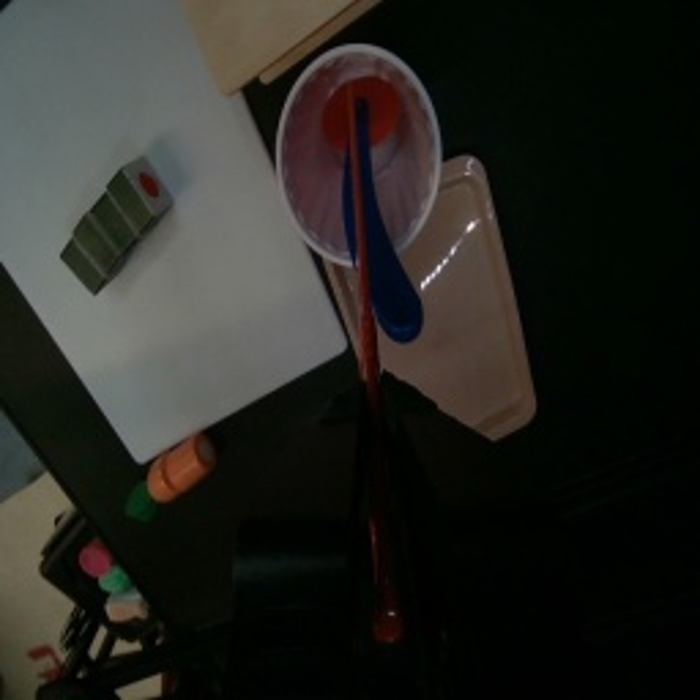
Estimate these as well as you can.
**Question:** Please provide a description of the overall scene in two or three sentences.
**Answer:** The photo shows a dimly lit dark tabletop with a white-rimmed cup containing a blue utensil, and a long red utensil extends from the cup toward the gripper. A glossy pinkish tray lies near the cup, and a white board to the left holds a dark green segmented object with a red spot on its pale end. An orange object with a green piece beside it lies near the lower edge of the board.

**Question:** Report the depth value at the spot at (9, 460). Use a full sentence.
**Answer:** The camera is separated from the spot at (9, 460) by 1.215m.

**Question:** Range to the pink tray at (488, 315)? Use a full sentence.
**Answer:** In this image, the depth of the pink tray at (488, 315) is roughly 0.412m.

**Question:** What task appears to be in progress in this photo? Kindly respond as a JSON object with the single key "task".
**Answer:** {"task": "moving a long red utensil into or out of a cup"}

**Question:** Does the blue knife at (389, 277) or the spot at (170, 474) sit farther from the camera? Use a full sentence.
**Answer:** Of the blue knife at (389, 277) and the spot at (170, 474), the one sitting further away is the spot at (170, 474).

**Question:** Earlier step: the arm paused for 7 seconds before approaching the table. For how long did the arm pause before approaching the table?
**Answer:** 7 seconds

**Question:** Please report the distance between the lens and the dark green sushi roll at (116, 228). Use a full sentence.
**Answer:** The dark green sushi roll at (116, 228) sits 0.358m from the camera.

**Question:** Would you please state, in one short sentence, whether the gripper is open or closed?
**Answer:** The gripper appears to be closed.

